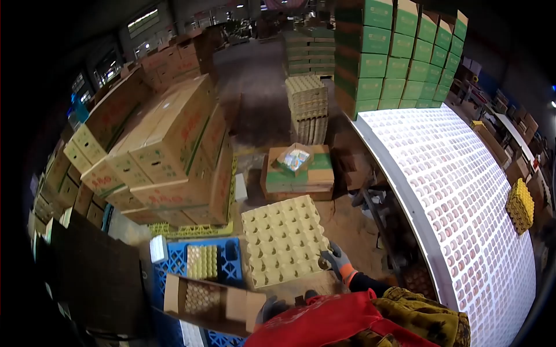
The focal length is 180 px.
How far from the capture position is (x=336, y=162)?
166.6cm

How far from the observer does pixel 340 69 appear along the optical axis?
39.66 inches

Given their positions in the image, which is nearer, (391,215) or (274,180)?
(274,180)

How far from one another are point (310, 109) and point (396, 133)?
0.786 metres

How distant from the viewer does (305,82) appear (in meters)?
1.422

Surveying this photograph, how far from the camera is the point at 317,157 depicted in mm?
1458

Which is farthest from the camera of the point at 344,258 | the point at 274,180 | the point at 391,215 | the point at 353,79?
the point at 391,215

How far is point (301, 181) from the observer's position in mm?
1342

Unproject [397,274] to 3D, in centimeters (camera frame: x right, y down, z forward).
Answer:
(72.2, 68.7, 98.7)

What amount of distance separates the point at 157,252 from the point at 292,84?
2.049 meters

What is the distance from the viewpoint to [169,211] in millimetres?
1245

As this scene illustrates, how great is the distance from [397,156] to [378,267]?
3.341 ft

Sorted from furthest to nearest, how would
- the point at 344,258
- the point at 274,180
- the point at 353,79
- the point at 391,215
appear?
the point at 391,215, the point at 274,180, the point at 353,79, the point at 344,258

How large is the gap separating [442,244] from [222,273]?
59.17 inches

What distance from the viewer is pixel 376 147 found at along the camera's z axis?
0.997 meters

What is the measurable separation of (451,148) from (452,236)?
718 mm

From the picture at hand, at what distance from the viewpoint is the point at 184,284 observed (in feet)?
3.414

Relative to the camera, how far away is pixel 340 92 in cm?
115.1

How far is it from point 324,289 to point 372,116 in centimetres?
135.7

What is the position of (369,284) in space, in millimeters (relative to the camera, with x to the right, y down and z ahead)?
(657, 963, 1302)

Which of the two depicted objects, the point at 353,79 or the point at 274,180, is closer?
the point at 353,79

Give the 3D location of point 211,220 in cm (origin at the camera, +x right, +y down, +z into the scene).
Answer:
(-74.2, 36.8, 140.6)
